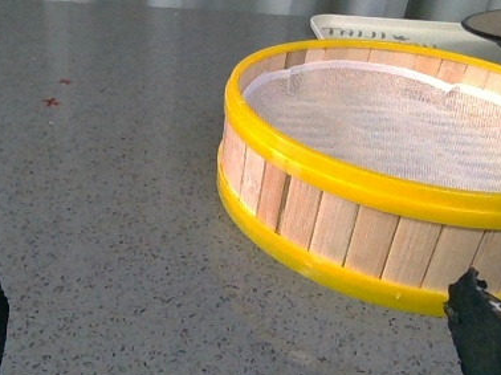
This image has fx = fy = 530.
- the basket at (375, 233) distance from viewpoint (cm): 23.6
- the basket left or right of hand: right
